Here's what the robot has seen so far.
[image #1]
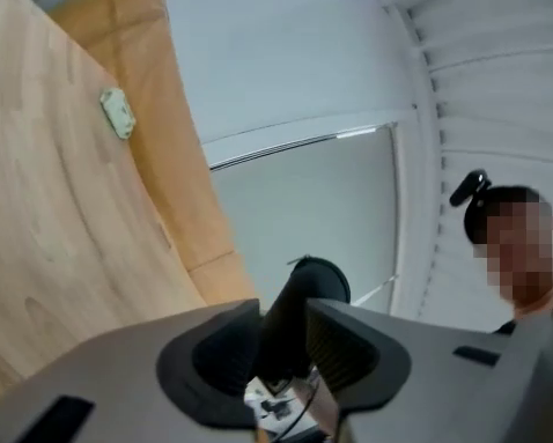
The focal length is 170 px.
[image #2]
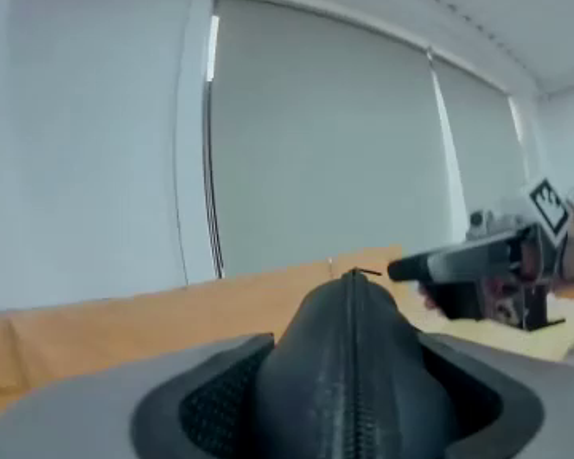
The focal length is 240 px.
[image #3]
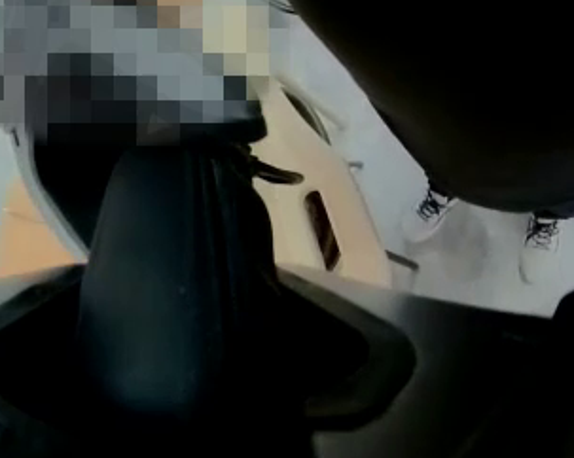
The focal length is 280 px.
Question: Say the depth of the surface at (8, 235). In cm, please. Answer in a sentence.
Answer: It's 55 centimeters away.

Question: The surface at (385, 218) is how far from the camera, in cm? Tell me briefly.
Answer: Looks like 174 centimeters.

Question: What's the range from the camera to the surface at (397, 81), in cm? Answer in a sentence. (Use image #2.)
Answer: That's 148 centimeters.

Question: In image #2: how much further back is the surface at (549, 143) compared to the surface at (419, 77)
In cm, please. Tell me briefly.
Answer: By about 26 centimeters.

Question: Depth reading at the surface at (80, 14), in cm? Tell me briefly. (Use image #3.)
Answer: Roughly 6 centimeters.

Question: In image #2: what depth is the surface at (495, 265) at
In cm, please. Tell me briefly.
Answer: 14 centimeters from the camera.

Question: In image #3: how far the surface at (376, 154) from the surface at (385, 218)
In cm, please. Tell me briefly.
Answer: About 37 centimeters apart.

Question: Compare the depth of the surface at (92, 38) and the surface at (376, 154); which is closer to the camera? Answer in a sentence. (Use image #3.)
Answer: I'd say the surface at (92, 38).

